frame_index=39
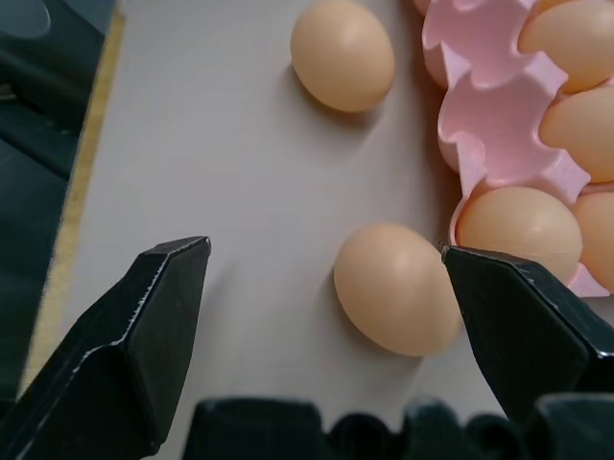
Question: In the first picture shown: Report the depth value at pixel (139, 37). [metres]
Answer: 0.169 m

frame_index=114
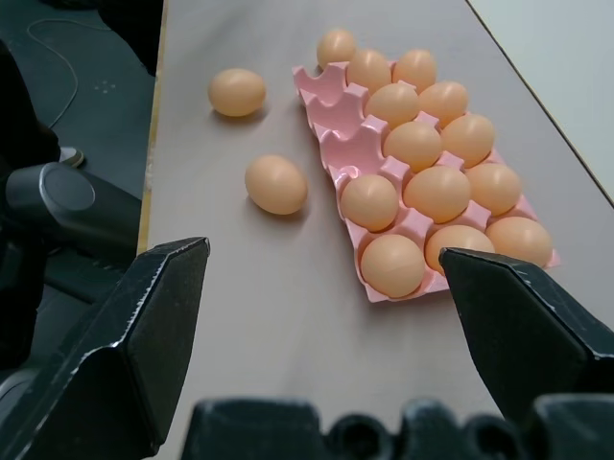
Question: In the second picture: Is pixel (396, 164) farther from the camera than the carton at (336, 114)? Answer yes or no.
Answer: no

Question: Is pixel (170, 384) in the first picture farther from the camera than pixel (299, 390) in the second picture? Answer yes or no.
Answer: no

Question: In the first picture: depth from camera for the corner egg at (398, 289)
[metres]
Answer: 0.117 m

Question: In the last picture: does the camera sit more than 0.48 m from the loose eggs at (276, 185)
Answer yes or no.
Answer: no

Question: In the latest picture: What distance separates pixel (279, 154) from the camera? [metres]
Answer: 0.317 m

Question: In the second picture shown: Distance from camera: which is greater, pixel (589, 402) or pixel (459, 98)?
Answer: pixel (459, 98)

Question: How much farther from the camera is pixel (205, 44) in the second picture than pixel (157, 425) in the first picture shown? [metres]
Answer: 0.340 m

